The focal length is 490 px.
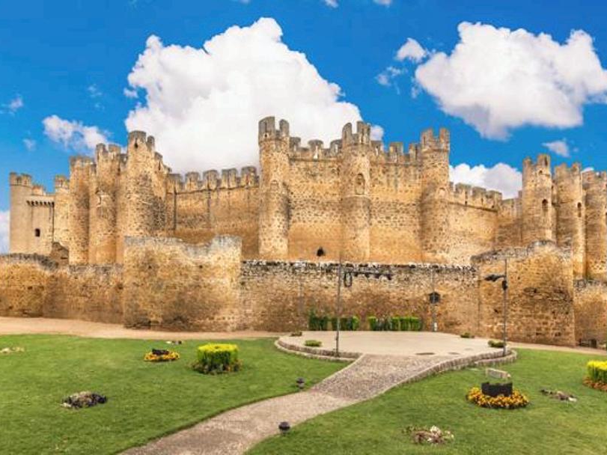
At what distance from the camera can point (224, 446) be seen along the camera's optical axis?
28.8 feet

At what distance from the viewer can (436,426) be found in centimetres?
999

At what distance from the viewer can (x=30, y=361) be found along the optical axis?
14920 millimetres

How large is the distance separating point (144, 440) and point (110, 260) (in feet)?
97.4

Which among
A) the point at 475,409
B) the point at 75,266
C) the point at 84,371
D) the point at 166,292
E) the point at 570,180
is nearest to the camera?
the point at 475,409

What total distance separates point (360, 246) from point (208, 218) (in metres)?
12.7

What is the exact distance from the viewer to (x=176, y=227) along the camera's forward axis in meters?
39.4

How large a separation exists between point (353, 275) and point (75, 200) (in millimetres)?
25247

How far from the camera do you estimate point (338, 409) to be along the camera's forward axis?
1093cm

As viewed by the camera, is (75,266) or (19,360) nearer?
(19,360)

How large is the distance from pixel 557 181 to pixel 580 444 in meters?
36.2

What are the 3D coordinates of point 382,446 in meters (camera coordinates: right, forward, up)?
(1.41, 8.83, -3.92)

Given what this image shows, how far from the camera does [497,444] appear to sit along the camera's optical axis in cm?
912

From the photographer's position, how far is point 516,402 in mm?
11411

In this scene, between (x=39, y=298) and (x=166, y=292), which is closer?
(x=166, y=292)

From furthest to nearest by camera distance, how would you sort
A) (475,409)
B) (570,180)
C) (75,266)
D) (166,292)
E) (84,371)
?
(570,180) > (75,266) > (166,292) > (84,371) > (475,409)

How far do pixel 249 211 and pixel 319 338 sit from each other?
1817cm

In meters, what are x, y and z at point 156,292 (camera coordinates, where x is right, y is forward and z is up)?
(-7.13, 23.94, -3.18)

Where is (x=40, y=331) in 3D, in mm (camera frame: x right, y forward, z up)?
(-12370, 23149, -4866)

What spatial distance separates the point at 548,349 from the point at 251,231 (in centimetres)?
2158

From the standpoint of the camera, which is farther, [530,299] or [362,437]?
[530,299]

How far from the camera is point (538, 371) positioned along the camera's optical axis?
15714 mm

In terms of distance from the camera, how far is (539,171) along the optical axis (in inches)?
1537
